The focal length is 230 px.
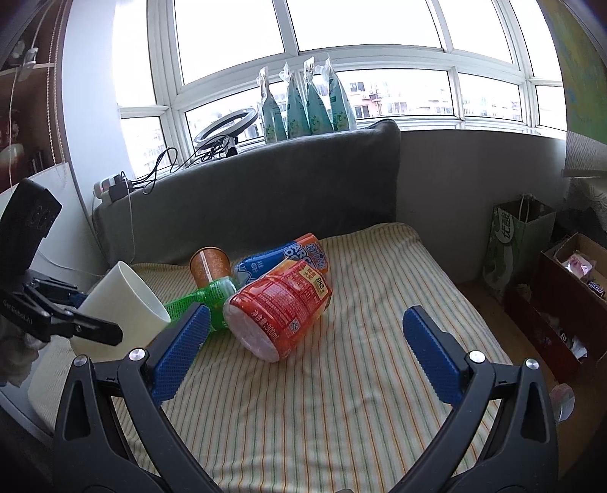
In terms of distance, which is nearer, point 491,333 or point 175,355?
point 175,355

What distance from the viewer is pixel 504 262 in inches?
17.10

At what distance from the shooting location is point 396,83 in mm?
1001

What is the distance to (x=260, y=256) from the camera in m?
0.319

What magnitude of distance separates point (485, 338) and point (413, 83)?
1.337 m

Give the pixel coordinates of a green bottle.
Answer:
(205, 300)

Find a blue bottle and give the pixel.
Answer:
(281, 258)

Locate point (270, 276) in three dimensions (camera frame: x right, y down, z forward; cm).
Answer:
(-3.6, 3.8, 24.1)

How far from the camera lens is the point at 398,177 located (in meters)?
0.442

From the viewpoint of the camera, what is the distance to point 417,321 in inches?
3.64

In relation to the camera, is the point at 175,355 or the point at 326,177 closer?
the point at 175,355

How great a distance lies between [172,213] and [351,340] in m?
0.460

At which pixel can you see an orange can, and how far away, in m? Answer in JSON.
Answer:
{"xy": [209, 266], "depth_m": 0.337}

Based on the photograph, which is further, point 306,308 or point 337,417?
point 306,308

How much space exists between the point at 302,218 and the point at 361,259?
0.168 meters

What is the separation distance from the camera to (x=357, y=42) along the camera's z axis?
0.899 m

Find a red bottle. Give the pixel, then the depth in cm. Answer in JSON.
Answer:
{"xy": [281, 307], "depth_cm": 20.9}

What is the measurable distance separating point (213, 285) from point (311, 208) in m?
0.262

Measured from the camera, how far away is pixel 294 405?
0.179 m

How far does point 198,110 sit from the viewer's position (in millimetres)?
1089

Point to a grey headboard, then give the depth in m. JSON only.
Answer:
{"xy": [266, 193], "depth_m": 0.460}

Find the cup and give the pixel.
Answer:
(121, 307)

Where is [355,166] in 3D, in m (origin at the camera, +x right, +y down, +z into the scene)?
(0.097, -0.142, 0.431)
